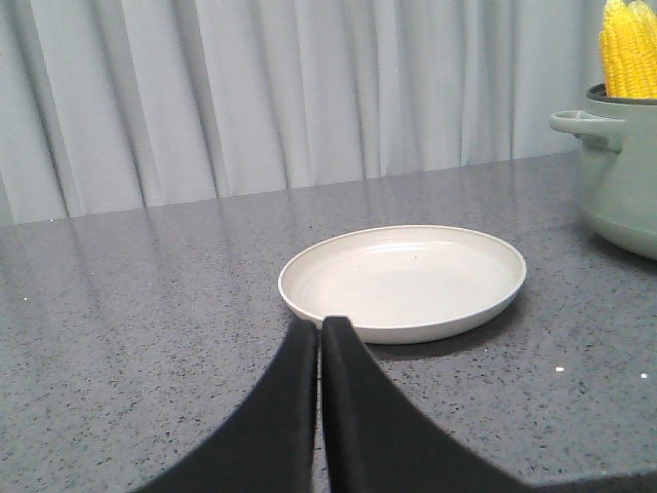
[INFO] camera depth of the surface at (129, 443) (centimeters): 30
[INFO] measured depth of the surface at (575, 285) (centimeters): 40
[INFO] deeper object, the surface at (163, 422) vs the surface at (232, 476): surface at (163, 422)
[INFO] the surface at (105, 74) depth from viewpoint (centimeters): 80
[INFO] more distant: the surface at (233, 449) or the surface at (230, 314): surface at (230, 314)
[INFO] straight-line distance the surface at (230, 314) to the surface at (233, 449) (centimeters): 38
